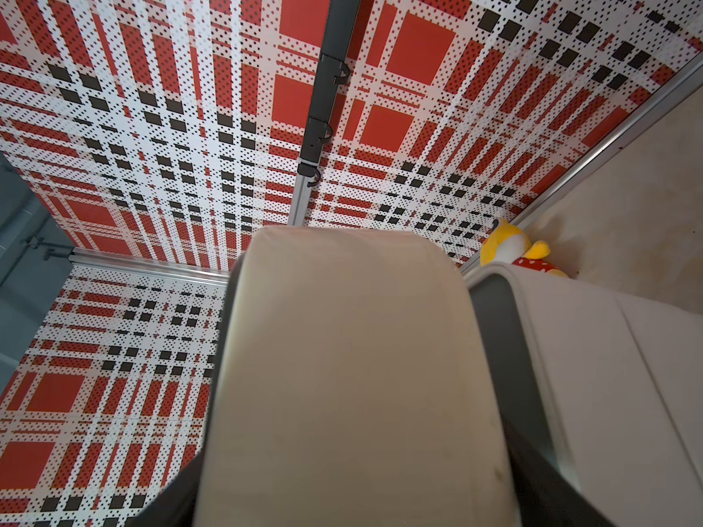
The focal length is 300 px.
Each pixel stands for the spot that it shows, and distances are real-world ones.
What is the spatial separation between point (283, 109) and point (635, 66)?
1.700 feet

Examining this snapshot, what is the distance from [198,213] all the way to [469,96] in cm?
54.9

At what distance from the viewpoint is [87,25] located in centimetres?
35.6

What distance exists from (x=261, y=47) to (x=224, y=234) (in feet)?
1.33

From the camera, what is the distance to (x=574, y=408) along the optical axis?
99 mm

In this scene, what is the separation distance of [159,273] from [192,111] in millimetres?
484

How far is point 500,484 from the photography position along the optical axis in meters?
0.07

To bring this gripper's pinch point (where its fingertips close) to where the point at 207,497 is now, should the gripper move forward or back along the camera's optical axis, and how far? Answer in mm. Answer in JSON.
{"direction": "back", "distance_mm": 37}

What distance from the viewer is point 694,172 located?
352mm

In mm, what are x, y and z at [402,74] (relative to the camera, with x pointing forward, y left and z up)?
(411, -73, 249)

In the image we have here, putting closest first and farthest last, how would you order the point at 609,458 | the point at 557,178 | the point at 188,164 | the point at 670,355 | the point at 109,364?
the point at 609,458, the point at 670,355, the point at 188,164, the point at 557,178, the point at 109,364

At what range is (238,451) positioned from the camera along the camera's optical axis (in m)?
0.06

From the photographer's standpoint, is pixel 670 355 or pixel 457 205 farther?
pixel 457 205

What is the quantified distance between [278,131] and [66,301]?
64.3 centimetres

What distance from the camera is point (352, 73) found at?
1.329ft

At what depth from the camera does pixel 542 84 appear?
1.405 feet

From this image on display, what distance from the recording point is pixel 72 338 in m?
0.67

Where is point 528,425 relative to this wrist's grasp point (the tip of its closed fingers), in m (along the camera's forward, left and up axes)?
(0.009, -0.060, -0.005)

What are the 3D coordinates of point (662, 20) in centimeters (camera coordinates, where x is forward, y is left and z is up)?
(36.5, -40.5, 29.4)

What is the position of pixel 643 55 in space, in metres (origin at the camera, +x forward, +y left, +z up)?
(0.399, -0.414, 0.274)

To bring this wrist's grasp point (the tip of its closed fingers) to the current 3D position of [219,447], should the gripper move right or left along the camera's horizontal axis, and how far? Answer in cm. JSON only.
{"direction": "left", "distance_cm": 3.0}

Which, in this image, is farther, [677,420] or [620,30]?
[620,30]

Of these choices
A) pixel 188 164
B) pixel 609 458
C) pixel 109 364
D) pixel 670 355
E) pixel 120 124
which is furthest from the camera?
pixel 109 364

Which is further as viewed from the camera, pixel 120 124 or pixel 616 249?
pixel 120 124

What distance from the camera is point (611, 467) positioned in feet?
0.30

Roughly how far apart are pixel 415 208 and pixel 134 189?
555 mm

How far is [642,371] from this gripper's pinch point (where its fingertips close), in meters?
0.12
